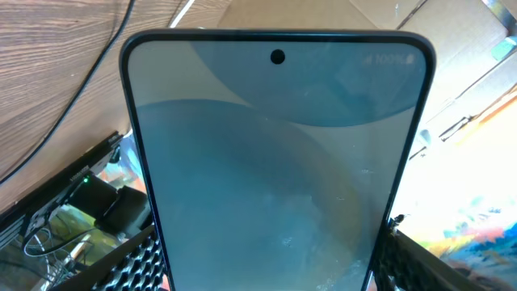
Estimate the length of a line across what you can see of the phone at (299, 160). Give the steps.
Real size ≈ 7.4 cm
Opposite edges: (140, 160), (405, 160)
Size in pixels = 405 - 140 = 265 px
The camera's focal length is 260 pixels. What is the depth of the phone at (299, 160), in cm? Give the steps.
Depth = focal length × real size / size in pixels = 260 × 7.4 / 265 = 7.3 cm
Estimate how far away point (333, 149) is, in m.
0.072
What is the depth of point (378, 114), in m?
0.068
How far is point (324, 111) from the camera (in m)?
0.068
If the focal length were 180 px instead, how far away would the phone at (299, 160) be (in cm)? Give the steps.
Depth = focal length × real size / size in pixels = 180 × 7.4 / 265 = 5.0 cm
